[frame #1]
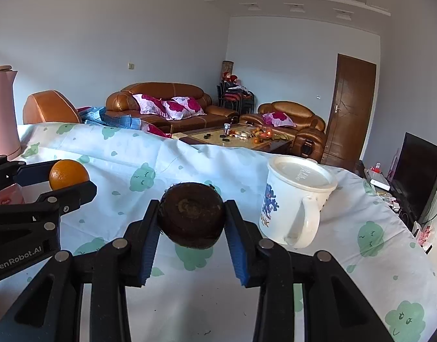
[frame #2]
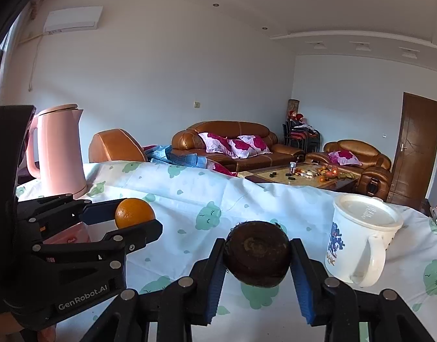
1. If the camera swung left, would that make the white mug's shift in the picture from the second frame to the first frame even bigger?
no
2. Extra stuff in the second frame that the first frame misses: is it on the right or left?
left
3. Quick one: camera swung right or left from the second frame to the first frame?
right
